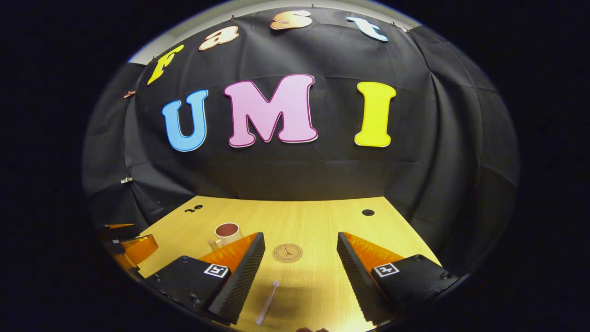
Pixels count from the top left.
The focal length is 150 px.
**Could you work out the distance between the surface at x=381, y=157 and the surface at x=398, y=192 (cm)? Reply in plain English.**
As the crow flies, the surface at x=381, y=157 to the surface at x=398, y=192 is 24.3 cm.

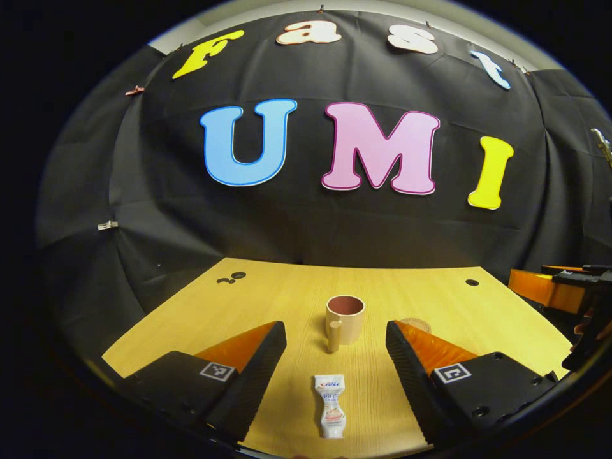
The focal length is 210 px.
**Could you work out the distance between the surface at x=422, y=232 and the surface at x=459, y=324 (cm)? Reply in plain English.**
As the crow flies, the surface at x=422, y=232 to the surface at x=459, y=324 is 34.6 cm.

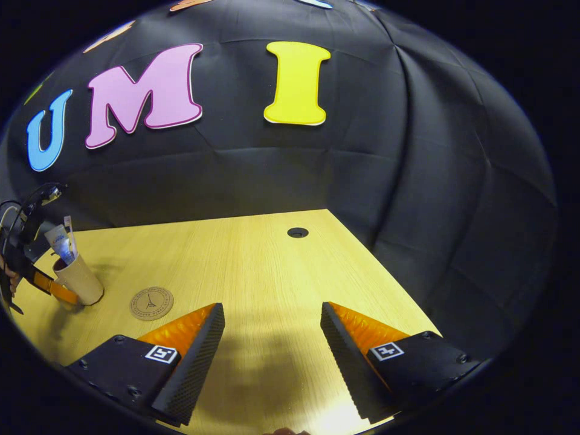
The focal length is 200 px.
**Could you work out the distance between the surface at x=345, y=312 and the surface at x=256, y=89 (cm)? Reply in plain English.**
As the crow flies, the surface at x=345, y=312 to the surface at x=256, y=89 is 51.3 cm.

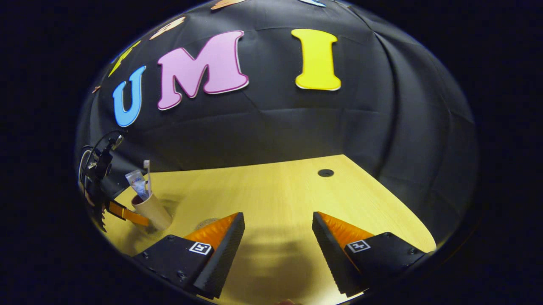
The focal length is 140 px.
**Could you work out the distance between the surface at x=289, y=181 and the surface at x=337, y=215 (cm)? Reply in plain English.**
As the crow flies, the surface at x=289, y=181 to the surface at x=337, y=215 is 18.9 cm.

